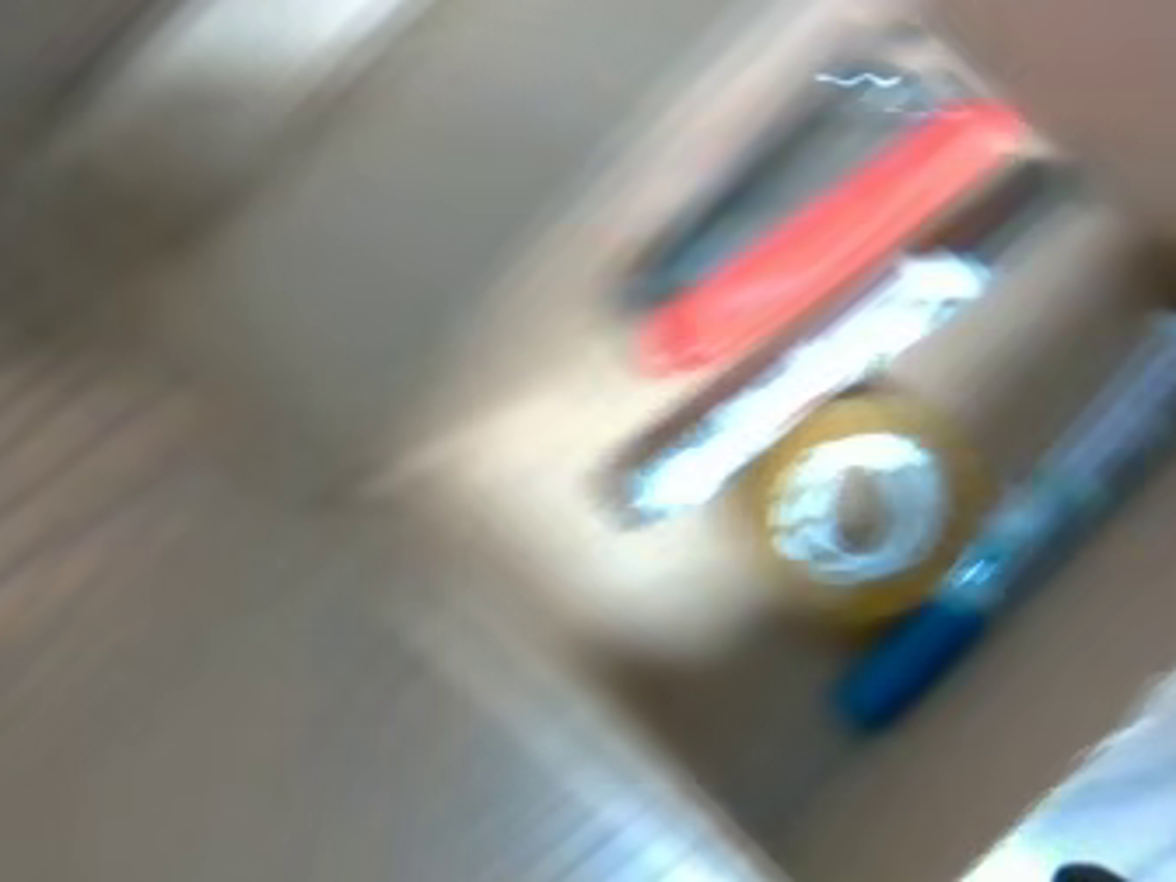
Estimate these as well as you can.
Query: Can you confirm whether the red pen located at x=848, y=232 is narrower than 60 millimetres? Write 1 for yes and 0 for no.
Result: 1
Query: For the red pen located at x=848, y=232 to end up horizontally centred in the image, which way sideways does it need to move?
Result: left
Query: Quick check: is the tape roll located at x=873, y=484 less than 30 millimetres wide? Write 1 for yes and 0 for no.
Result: 0
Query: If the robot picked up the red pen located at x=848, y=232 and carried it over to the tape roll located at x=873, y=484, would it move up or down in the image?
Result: down
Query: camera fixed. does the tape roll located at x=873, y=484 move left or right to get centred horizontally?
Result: left
